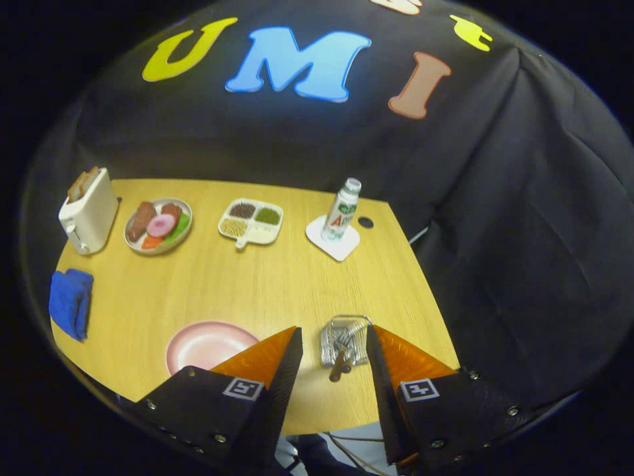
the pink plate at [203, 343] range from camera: 12.4 in
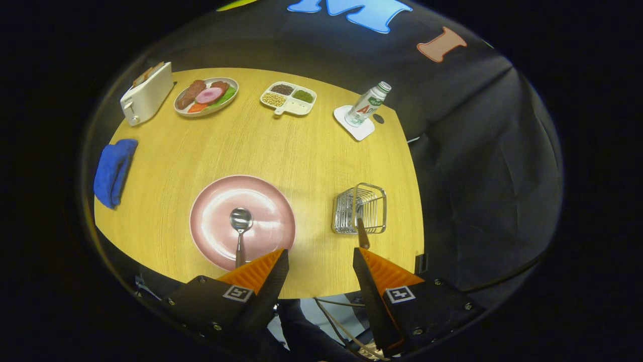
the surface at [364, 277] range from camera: 4.1 in
